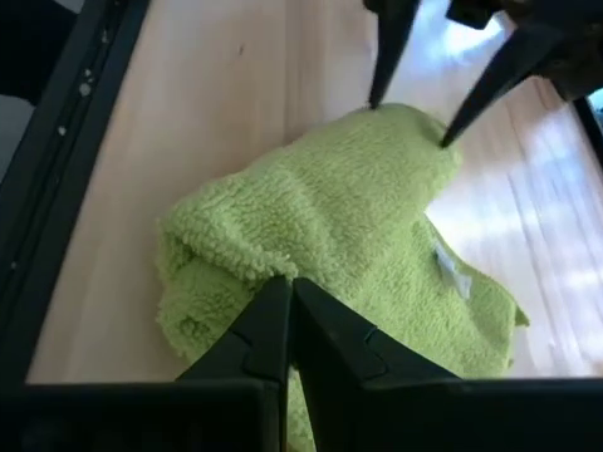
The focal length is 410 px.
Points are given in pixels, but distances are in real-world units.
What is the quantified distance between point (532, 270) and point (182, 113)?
0.962ft

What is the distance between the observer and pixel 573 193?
510 mm

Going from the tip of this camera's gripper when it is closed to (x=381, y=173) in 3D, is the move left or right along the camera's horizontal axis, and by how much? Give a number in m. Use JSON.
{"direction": "right", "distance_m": 0.029}

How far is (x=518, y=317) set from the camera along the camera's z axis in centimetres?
24.6

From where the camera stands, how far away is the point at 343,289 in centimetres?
12.3

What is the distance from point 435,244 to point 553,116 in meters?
0.513

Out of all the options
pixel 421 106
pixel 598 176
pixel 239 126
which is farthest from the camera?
pixel 598 176

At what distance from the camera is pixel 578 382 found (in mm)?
39

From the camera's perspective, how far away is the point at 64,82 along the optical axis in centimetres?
11.8

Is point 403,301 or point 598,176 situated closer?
point 403,301

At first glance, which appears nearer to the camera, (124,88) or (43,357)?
(43,357)

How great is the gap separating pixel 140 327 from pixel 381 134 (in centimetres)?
11.6

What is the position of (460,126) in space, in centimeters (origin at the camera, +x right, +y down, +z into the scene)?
(6.8, -4.3, 18.4)

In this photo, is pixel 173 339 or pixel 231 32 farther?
pixel 231 32

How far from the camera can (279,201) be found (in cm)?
12.2

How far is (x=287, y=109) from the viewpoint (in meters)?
0.192

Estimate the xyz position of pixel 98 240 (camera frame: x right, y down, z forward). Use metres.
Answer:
(-0.058, 0.004, 0.112)

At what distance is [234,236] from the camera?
0.108 meters

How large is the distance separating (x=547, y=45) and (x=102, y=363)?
19.7 cm

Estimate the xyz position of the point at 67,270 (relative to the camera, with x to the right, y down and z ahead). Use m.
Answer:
(-0.063, 0.012, 0.104)

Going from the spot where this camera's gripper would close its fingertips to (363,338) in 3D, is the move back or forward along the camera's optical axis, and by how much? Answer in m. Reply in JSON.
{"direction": "back", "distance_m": 0.037}

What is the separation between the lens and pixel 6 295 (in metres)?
0.091

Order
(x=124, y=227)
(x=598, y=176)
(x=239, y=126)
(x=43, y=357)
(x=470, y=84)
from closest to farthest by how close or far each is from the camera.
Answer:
(x=43, y=357) < (x=124, y=227) < (x=239, y=126) < (x=470, y=84) < (x=598, y=176)

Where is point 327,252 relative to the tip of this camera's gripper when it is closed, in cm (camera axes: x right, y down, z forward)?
(0.8, -1.1, 1.5)

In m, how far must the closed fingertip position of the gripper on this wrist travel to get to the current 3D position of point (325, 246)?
0.021

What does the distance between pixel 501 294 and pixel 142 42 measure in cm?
21.7

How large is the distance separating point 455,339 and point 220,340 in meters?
0.159
